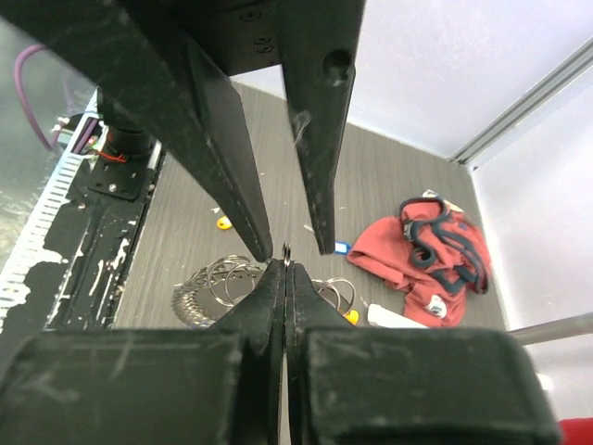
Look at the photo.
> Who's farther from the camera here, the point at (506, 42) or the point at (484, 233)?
the point at (484, 233)
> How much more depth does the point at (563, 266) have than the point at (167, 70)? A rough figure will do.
23in
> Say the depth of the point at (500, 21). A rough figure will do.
27in
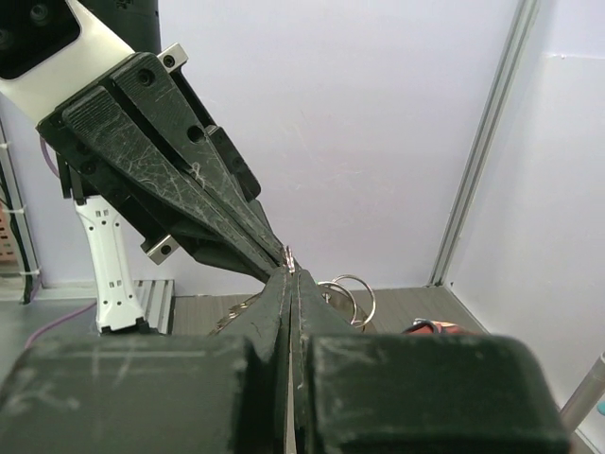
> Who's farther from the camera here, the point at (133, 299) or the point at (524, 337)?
the point at (524, 337)
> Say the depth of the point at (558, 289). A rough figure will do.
28in
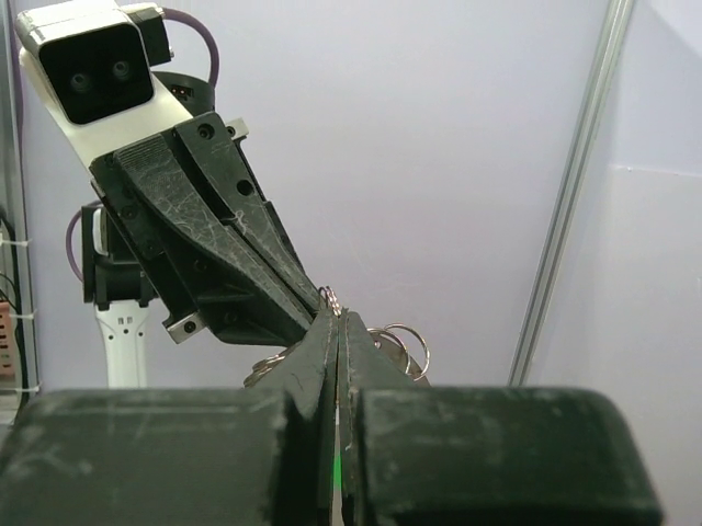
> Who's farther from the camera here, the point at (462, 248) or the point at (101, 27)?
the point at (462, 248)
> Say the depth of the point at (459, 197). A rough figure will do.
34in
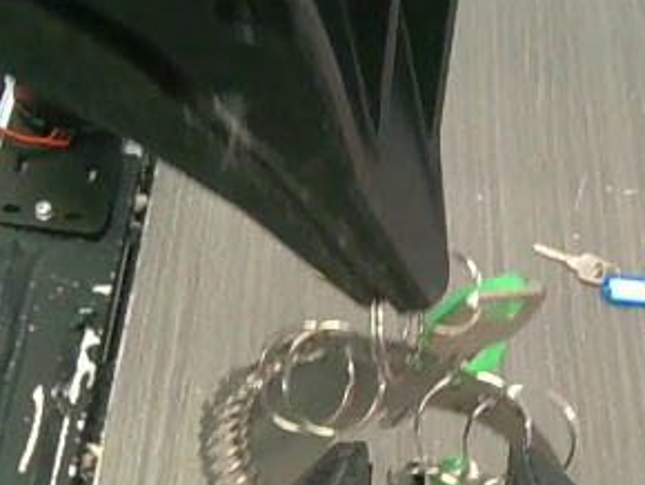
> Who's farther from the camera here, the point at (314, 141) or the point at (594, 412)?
the point at (594, 412)
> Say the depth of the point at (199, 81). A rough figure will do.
4in
